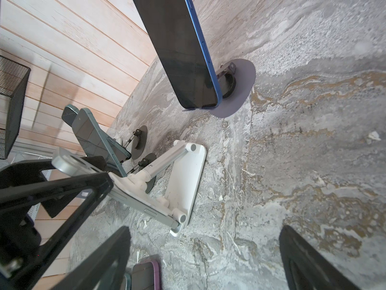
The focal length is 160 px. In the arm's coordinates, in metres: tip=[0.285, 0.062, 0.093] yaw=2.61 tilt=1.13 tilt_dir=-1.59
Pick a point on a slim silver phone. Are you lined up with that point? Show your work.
Slim silver phone: pixel (144, 203)
Going straight down, the gripper lands at: (267, 229)
Gap right in the picture ≈ -0.106 m
Gap up in the picture ≈ 0.025 m
Picture right, in the arm's axes = (cos(yaw), sin(yaw)) = (cos(2.61), sin(2.61)) = (-0.862, 0.507)
Picture up, in the arm's axes = (-sin(yaw), cos(yaw)) = (-0.507, -0.862)
Move = gap right * picture right + gap up * picture up = -0.106 * (-0.862, 0.507) + 0.025 * (-0.507, -0.862) = (0.079, -0.075) m
New position = tip + move = (0.285, 0.062) + (0.079, -0.075) = (0.364, -0.013) m
Distance to move = sqrt(0.079^2 + (-0.075)^2) = 0.109 m
Lined up (within 0.02 m)? 0.109 >= 0.02, so no
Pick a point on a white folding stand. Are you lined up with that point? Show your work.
White folding stand: pixel (184, 181)
Going straight down, the gripper lands at: (267, 229)
Gap right in the picture ≈ -0.111 m
Gap up in the picture ≈ 0.057 m
Picture right, in the arm's axes = (cos(yaw), sin(yaw)) = (cos(2.61), sin(2.61)) = (-0.862, 0.507)
Picture up, in the arm's axes = (-sin(yaw), cos(yaw)) = (-0.507, -0.862)
Move = gap right * picture right + gap up * picture up = -0.111 * (-0.862, 0.507) + 0.057 * (-0.507, -0.862) = (0.067, -0.105) m
New position = tip + move = (0.285, 0.062) + (0.067, -0.105) = (0.352, -0.043) m
Distance to move = sqrt(0.067^2 + (-0.105)^2) = 0.125 m
Lined up (within 0.02 m)? 0.125 >= 0.02, so no
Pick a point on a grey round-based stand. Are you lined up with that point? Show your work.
Grey round-based stand: pixel (242, 87)
Going straight down, the gripper lands at: (267, 229)
Gap right in the picture ≈ -0.004 m
Gap up in the picture ≈ 0.155 m
Picture right, in the arm's axes = (cos(yaw), sin(yaw)) = (cos(2.61), sin(2.61)) = (-0.862, 0.507)
Picture up, in the arm's axes = (-sin(yaw), cos(yaw)) = (-0.507, -0.862)
Move = gap right * picture right + gap up * picture up = -0.004 * (-0.862, 0.507) + 0.155 * (-0.507, -0.862) = (-0.075, -0.136) m
New position = tip + move = (0.285, 0.062) + (-0.075, -0.136) = (0.210, -0.074) m
Distance to move = sqrt((-0.075)^2 + (-0.136)^2) = 0.155 m
Lined up (within 0.02 m)? 0.155 >= 0.02, so no
